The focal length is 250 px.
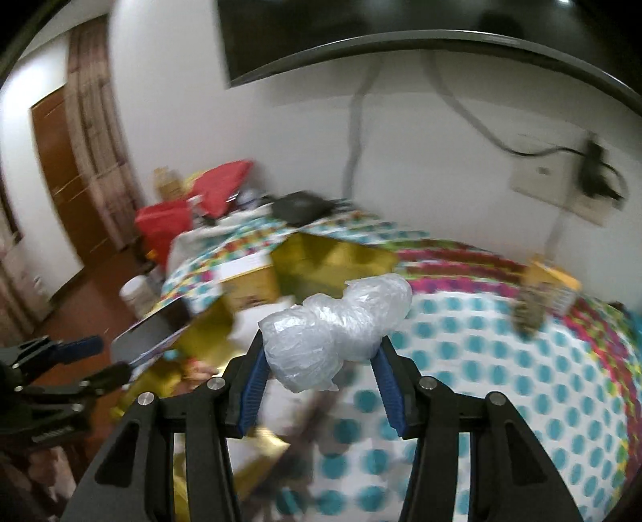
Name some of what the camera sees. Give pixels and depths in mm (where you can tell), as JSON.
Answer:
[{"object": "tray", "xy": [333, 257], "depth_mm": 343}, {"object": "yellow box", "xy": [558, 281]}]

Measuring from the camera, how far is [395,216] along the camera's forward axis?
442mm

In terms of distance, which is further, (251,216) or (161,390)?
(251,216)

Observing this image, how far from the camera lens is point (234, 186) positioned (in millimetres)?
574

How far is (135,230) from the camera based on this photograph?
2.030 metres

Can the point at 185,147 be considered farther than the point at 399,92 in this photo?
Yes

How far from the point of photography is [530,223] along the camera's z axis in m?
0.272

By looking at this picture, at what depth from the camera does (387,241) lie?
0.401 meters

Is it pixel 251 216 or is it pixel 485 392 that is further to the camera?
pixel 251 216

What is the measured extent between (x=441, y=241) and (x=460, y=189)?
9.6 cm

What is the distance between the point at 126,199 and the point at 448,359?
279.0 cm

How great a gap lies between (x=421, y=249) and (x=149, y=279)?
1.937ft

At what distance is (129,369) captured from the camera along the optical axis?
13.9 cm

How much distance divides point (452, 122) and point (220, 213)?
1.739 feet

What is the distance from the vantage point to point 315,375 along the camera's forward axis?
0.096 m

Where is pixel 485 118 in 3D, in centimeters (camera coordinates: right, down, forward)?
(23.1, -21.7, 23.8)

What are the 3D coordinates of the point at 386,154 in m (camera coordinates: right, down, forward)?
(0.114, -0.205, 0.382)

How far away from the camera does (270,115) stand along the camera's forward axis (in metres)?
0.480
